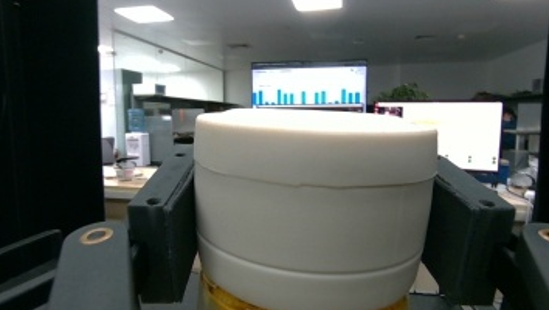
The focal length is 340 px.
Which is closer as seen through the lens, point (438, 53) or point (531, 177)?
point (531, 177)

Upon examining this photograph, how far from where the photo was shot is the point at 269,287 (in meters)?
0.069

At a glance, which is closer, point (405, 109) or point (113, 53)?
point (405, 109)

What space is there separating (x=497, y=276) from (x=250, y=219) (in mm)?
53

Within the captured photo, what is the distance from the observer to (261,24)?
4.253 m

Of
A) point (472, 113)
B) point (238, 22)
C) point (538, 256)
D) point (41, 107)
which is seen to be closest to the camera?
point (538, 256)

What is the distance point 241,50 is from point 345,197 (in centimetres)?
541.6

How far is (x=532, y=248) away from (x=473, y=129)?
1.855 metres

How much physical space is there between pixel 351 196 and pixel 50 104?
134.6 centimetres

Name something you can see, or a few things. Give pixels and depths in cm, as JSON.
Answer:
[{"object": "white lid", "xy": [315, 199], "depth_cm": 6.3}]

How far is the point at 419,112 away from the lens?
1.698 metres

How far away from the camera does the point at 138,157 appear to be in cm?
466.2

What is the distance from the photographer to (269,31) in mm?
4526

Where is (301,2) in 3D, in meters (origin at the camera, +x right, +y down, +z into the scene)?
(0.293, -1.655, 3.610)

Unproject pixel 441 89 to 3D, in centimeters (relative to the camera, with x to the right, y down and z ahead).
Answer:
(274.3, -108.7, 554.1)

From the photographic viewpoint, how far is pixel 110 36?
4.732 meters

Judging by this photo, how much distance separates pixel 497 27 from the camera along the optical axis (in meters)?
4.202

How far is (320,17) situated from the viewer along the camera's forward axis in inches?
160.18
